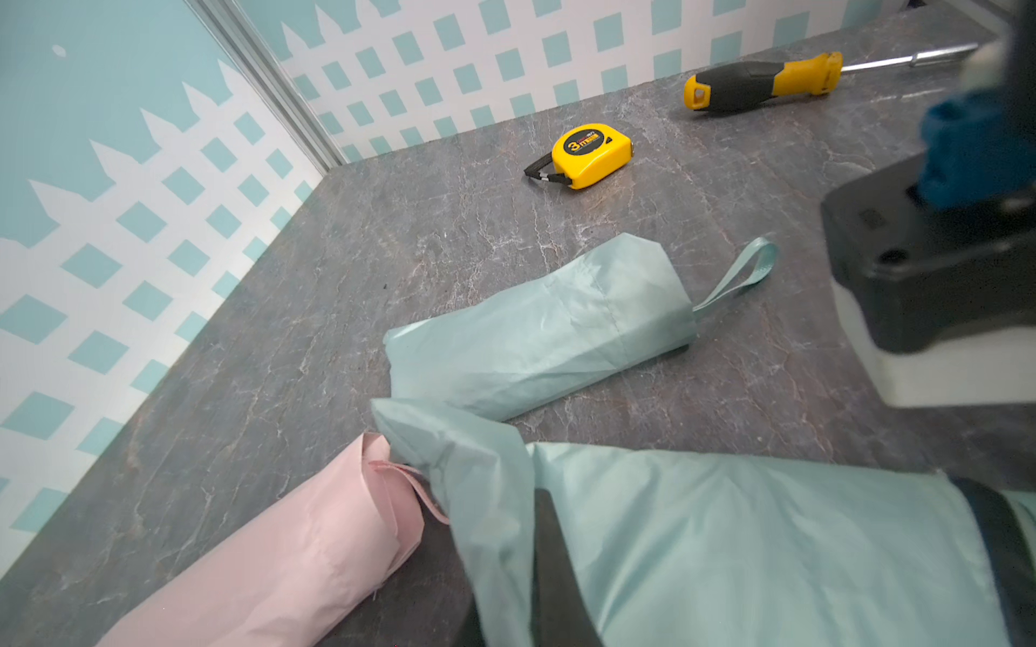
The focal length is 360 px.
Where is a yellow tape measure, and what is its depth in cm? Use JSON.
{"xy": [591, 151], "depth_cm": 30.0}
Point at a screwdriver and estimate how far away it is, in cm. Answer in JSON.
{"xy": [735, 86], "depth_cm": 29.3}
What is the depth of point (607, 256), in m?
0.195
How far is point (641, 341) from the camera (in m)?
0.183
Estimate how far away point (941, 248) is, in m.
0.074
